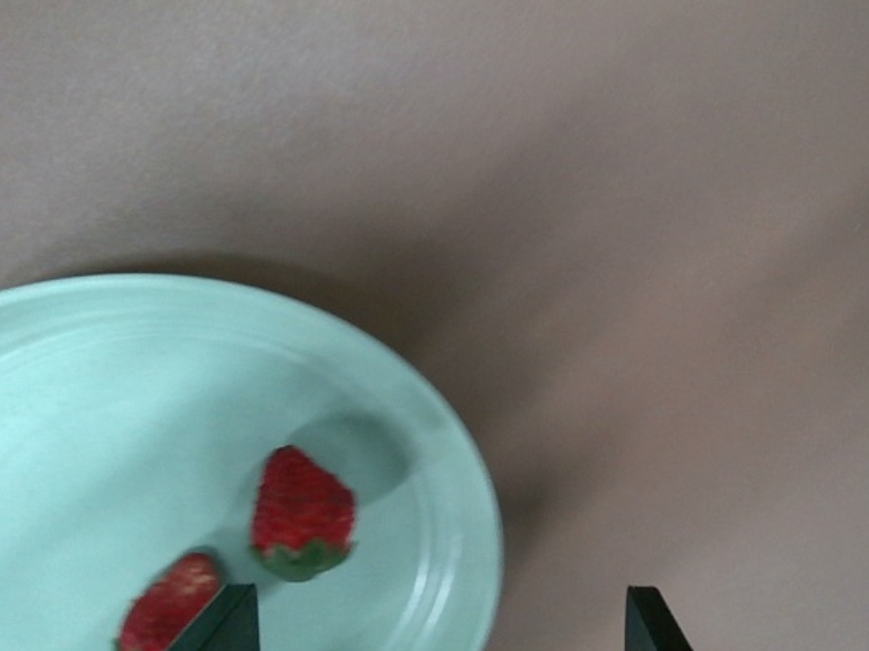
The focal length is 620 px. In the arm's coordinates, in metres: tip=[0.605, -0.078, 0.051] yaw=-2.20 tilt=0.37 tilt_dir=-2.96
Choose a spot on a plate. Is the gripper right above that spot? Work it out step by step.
Plate: pixel (432, 455)
Where the gripper would land: (413, 506)
Gap right in the image ≈ 0.007 m
Gap up in the image ≈ 0.020 m
Image right, in the arm's axes = (cos(yaw), sin(yaw)) = (cos(-2.20), sin(-2.20)) = (-0.589, -0.808)
Image up, in the arm's axes = (-sin(yaw), cos(yaw)) = (0.808, -0.589)
Move = gap right × image right + gap up × image up = 0.007 × (-0.589, -0.808) + 0.020 × (0.808, -0.589) = (0.012, -0.017) m
New position = tip + move = (0.605, -0.078) + (0.012, -0.017) = (0.617, -0.095) m
Length of the move = √(0.012² + (-0.017)²) = 0.021 m
Lined up (within 0.02 m)? 0.021 ≥ 0.02, so no
